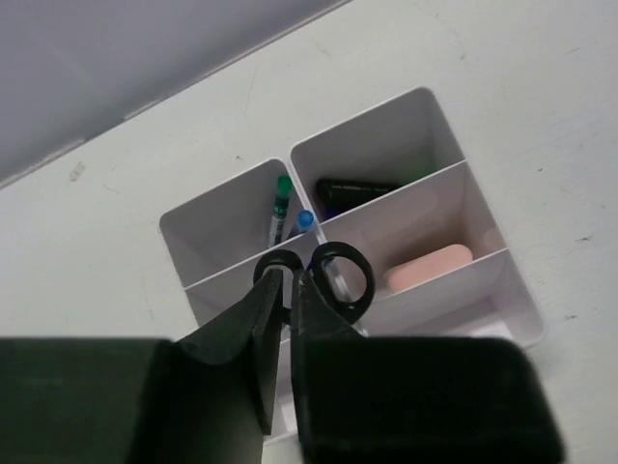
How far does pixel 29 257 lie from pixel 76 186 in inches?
4.38

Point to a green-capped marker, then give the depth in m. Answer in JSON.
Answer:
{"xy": [280, 205], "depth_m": 0.259}

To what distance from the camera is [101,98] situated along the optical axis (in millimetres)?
551

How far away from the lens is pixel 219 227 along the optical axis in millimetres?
272

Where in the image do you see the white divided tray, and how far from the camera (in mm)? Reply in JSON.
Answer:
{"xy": [480, 206], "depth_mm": 225}

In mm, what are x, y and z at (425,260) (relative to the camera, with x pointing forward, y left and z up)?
(275, -90, -18)

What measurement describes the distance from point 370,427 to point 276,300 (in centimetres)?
9.0

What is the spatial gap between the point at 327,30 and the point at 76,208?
0.403 metres

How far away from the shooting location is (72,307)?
1.397 ft

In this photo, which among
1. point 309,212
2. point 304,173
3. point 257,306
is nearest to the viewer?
point 257,306

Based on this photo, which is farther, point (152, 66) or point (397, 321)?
point (152, 66)

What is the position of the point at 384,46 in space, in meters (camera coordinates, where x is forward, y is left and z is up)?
(0.438, -0.097, 0.219)

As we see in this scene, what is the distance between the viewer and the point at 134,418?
32mm

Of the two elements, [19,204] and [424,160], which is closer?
[424,160]

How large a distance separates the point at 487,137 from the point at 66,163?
21.99 inches

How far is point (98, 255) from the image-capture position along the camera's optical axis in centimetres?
44.8

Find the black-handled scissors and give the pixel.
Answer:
(350, 277)

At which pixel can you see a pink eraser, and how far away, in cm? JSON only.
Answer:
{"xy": [430, 268], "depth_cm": 27.1}

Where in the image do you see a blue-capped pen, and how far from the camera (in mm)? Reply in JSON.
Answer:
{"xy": [303, 221], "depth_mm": 224}

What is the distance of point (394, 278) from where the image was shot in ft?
0.930

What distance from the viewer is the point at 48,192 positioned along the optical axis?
1.762ft

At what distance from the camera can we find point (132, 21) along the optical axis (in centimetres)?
47.7
